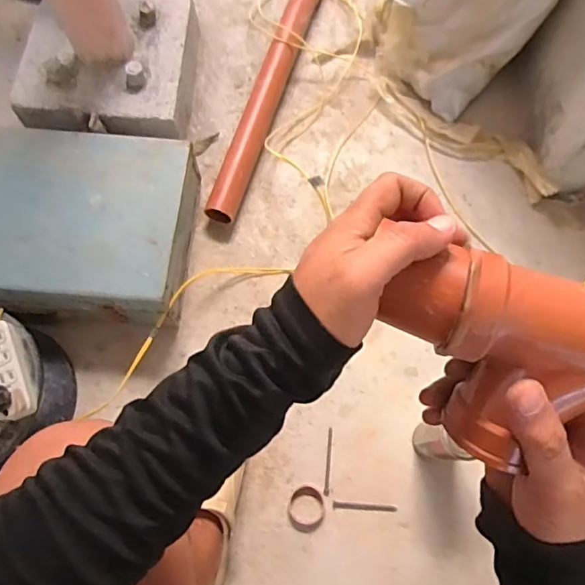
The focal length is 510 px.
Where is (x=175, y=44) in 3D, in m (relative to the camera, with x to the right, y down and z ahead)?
(-0.221, -0.467, 0.963)

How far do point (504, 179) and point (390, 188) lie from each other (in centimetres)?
81.2

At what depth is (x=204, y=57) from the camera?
1082 mm

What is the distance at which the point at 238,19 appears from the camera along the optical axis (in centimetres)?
111.8

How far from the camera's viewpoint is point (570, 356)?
0.879ft

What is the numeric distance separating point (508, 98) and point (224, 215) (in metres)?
0.63

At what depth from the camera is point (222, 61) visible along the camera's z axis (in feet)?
3.56

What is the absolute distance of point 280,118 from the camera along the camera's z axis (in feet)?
3.48

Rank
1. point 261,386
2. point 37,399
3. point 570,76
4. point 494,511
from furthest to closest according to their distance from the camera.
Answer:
point 570,76 > point 37,399 > point 494,511 > point 261,386

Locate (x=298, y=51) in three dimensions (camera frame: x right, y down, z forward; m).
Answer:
(0.012, -0.510, 1.092)

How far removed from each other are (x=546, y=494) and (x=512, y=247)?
775 millimetres

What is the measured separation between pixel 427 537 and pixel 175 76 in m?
0.89

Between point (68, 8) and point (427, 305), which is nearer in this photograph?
point (427, 305)

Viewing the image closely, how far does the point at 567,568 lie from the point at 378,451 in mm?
548

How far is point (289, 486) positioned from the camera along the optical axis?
0.82 m

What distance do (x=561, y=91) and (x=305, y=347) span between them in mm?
914

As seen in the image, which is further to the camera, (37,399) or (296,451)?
(296,451)

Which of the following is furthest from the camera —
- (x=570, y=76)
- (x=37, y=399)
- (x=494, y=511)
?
(x=570, y=76)

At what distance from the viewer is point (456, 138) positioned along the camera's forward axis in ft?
3.33

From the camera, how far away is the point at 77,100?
92.7 centimetres

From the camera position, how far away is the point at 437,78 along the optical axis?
3.286 ft

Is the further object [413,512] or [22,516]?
[413,512]

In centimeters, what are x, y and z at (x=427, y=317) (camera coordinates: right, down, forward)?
(7.2, 1.4, 27.7)
